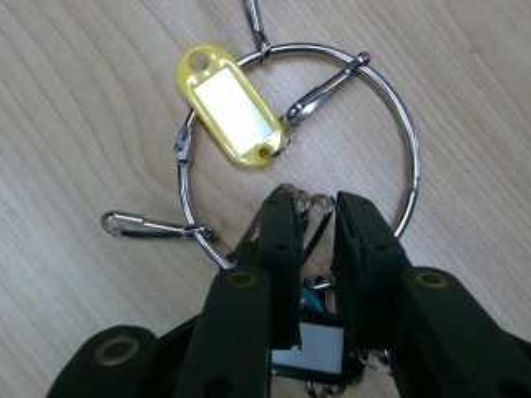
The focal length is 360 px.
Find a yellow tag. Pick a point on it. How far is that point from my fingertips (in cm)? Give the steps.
Where the fingertips would meet: at (311, 219), depth ≈ 11.2 cm
Yellow tag: at (243, 125), depth ≈ 12.6 cm
Ahead = object depth − fingertip depth = 12.6 − 11.2 = 1.4 cm
Right of the fingertips ≈ -2.3 cm
Down from the fingertips ≈ -3.2 cm
Total distance = √(ahead² + right² + down²) = √(1.4² + (-2.3)² + (-3.2)²) = 4.2 cm
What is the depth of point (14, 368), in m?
0.124
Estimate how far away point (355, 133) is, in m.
0.131
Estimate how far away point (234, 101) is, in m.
0.126
